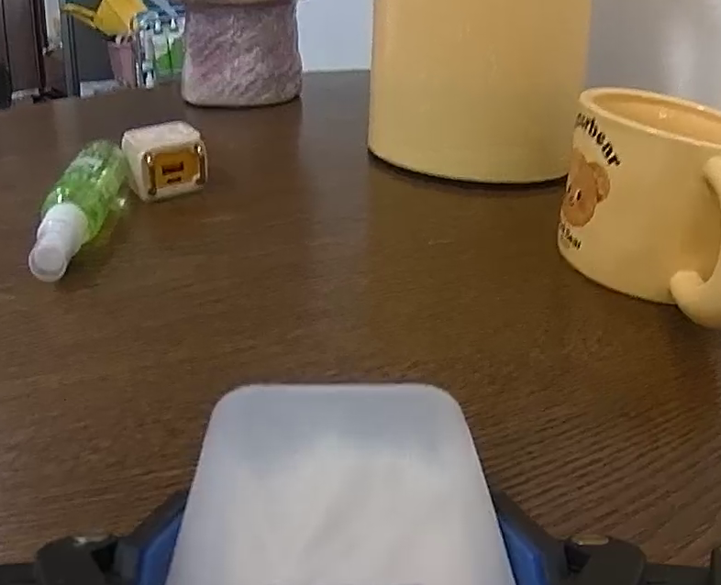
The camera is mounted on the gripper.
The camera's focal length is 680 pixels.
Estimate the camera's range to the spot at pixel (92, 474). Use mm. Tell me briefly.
About 183 mm.
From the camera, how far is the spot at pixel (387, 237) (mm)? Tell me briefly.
It's 330 mm away.
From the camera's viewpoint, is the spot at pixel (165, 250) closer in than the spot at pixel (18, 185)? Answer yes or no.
yes
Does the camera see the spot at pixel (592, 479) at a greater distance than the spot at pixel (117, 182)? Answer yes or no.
no
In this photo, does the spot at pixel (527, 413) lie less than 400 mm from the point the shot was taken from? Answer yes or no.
yes
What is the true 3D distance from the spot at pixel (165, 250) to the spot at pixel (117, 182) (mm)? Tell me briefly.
Approximately 68 mm.
